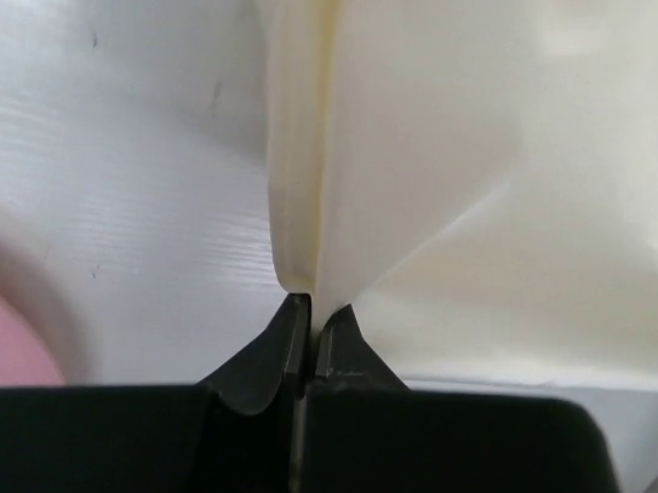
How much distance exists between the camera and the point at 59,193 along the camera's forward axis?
0.19 m

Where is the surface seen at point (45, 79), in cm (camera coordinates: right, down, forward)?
(-10.0, -5.9, 16.8)

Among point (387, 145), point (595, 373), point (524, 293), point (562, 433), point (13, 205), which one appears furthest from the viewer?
point (595, 373)

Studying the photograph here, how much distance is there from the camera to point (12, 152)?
0.575ft

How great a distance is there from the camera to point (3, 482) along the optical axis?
3.1cm

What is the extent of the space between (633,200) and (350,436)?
0.34 meters

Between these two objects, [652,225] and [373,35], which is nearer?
[373,35]

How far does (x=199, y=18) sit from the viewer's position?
176mm

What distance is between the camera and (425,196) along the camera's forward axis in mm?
252

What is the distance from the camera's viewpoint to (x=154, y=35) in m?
0.17

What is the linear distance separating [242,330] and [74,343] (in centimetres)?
8.0

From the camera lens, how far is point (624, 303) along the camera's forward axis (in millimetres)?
349

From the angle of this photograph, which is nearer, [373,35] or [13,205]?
[13,205]

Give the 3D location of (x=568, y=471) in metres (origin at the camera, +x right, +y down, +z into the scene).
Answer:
(0.016, 0.015, 0.031)

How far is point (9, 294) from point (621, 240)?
0.36 meters

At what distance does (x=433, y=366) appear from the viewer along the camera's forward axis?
294mm

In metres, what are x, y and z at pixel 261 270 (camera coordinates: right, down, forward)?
(-0.034, 0.012, 0.238)

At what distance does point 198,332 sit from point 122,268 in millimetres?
53

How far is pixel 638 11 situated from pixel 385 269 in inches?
7.39

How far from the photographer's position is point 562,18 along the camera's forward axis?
0.23 meters

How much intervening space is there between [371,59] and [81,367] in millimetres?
198

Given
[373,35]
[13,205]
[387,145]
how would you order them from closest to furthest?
[13,205] → [373,35] → [387,145]

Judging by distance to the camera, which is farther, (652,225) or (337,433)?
(652,225)
